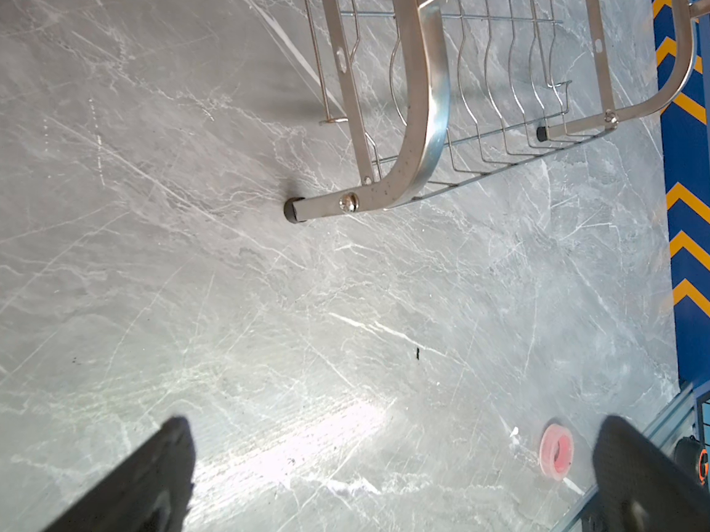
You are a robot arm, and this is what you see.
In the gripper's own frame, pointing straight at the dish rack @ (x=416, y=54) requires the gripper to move up.
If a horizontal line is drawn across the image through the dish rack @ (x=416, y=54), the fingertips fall below it.
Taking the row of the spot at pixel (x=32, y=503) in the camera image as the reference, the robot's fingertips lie above it.
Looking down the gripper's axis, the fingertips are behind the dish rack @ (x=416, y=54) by 9.5 cm.
